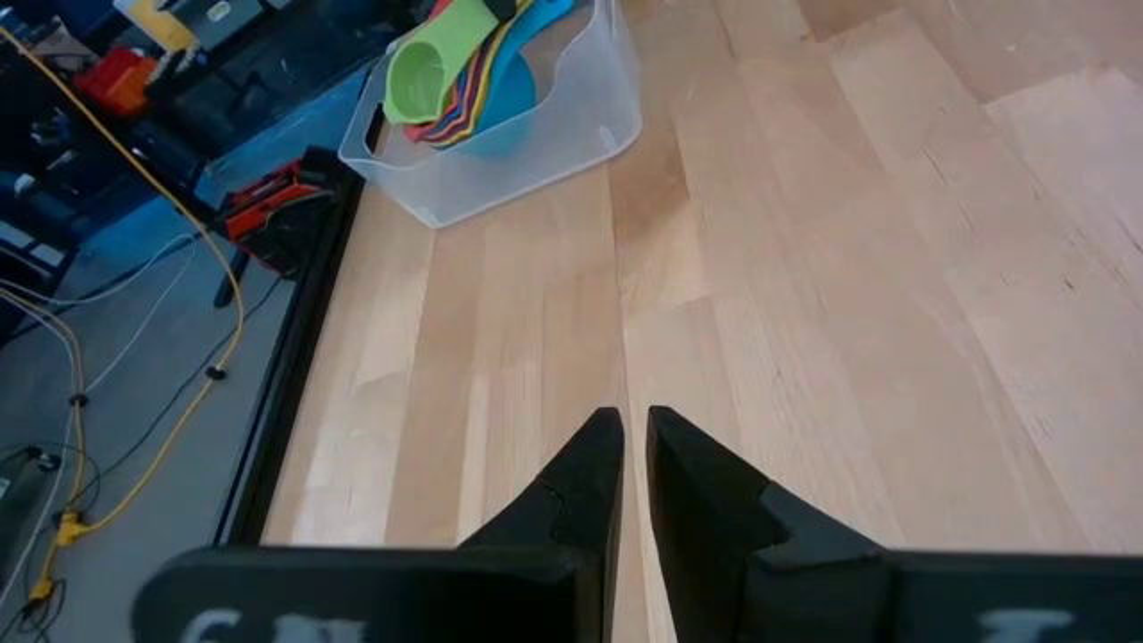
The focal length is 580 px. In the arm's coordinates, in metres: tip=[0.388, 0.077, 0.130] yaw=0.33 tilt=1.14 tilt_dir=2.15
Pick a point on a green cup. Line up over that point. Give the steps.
Green cup: at (433, 70)
Where the gripper would land: (788, 613)
Gap right in the image ≈ -0.114 m
Gap up in the image ≈ 0.287 m
Image right, in the arm's axes = (cos(yaw), sin(yaw)) = (cos(0.33), sin(0.33)) = (0.946, 0.324)
Image up, in the arm's axes = (-sin(yaw), cos(yaw)) = (-0.324, 0.946)
Move = gap right · image right + gap up · image up = -0.114 · (0.946, 0.324) + 0.287 · (-0.324, 0.946) = (-0.201, 0.235) m
New position = tip + move = (0.388, 0.077) + (-0.201, 0.235) = (0.187, 0.312) m
Distance to move = √((-0.201)² + 0.235²) = 0.309 m
Lined up before moving (within 0.02 m)? 0.309 ≥ 0.02, so no
